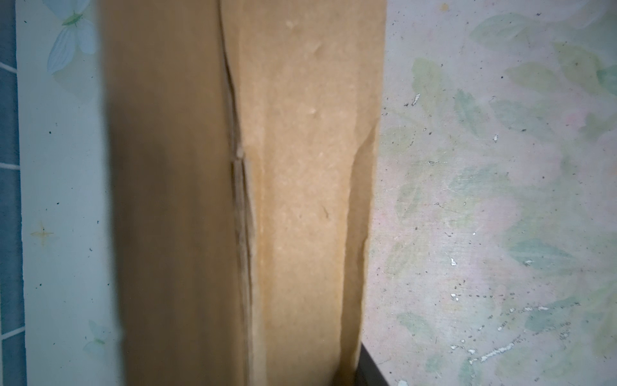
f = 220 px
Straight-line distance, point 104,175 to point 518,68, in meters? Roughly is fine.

0.45 meters

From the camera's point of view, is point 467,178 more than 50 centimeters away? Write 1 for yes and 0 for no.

0

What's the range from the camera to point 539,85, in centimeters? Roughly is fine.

20 centimeters

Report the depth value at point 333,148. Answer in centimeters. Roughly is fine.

6 centimeters

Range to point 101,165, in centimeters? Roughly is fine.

27 centimeters

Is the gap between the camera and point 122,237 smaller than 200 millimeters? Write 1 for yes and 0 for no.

0

